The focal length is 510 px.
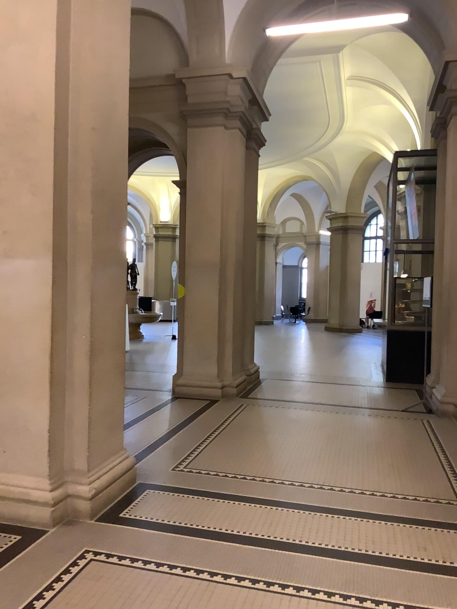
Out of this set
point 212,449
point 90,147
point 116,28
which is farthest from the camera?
point 212,449

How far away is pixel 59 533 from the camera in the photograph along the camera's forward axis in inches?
126

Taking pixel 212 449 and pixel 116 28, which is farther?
pixel 212 449

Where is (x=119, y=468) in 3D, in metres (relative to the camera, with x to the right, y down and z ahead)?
(-0.83, 1.30, 3.86)

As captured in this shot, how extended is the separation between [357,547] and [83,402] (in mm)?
2001

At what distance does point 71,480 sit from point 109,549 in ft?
2.02

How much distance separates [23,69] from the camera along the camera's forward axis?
11.1 feet

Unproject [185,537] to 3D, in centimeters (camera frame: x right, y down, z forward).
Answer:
(-26, 150, 317)

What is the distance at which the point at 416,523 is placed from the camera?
343cm

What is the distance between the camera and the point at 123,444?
4.77m

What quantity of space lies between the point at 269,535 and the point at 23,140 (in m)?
3.06

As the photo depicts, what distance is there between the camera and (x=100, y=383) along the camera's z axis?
144 inches

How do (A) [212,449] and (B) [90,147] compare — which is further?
(A) [212,449]

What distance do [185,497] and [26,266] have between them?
80.0 inches

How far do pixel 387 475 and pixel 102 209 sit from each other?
3145mm

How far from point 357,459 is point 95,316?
2.71 m

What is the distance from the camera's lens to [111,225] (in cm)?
368

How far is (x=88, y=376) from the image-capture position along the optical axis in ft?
11.5

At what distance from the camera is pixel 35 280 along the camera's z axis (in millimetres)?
3414

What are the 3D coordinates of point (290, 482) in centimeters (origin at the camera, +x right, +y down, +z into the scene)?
(51, 150, 409)

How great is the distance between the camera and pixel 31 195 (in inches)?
134

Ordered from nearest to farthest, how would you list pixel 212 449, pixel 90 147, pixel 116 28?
pixel 90 147
pixel 116 28
pixel 212 449
